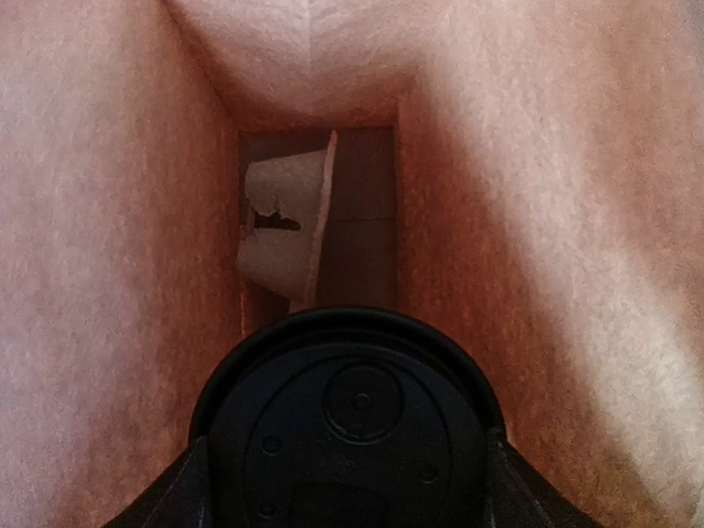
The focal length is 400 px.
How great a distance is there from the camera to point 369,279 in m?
0.284

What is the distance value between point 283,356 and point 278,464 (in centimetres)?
2.6

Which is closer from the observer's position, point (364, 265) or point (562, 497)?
point (562, 497)

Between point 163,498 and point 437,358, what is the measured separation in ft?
0.231

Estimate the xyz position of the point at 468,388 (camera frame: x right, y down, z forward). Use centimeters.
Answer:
(2.9, 3.1, 9.5)

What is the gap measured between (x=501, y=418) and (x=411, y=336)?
0.104 feet

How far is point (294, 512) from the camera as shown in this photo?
79 mm

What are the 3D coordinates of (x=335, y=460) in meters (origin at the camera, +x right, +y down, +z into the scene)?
(-0.004, 0.046, 0.085)

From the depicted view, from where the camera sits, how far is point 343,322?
9.9 centimetres

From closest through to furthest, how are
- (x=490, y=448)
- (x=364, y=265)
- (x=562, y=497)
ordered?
1. (x=562, y=497)
2. (x=490, y=448)
3. (x=364, y=265)

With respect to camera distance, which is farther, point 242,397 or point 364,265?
point 364,265

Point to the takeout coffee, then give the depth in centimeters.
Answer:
(351, 435), 8.8 centimeters

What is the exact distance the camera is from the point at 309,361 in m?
0.090

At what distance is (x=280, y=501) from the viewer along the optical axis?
80mm

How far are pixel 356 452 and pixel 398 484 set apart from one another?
0.042 ft

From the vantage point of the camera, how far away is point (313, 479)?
8.3 cm

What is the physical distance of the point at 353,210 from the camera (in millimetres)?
282

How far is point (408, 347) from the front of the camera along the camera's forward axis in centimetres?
9.5

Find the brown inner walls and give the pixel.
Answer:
[107, 273]
